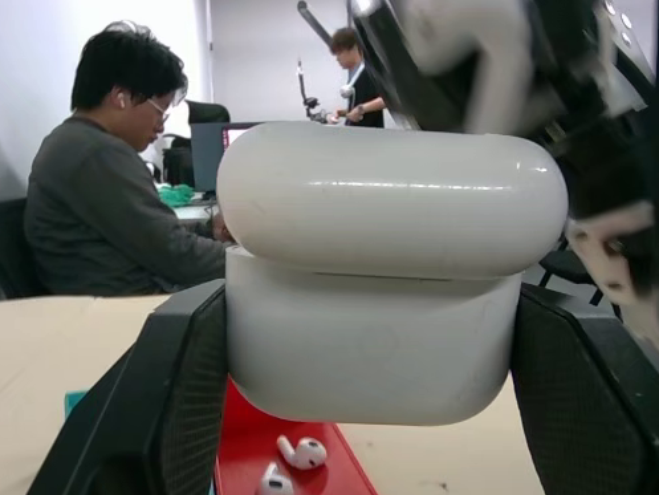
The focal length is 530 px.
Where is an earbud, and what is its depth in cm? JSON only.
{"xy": [308, 455], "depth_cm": 29.2}
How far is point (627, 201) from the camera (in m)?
0.20
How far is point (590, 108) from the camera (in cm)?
17.4
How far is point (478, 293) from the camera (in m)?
0.09
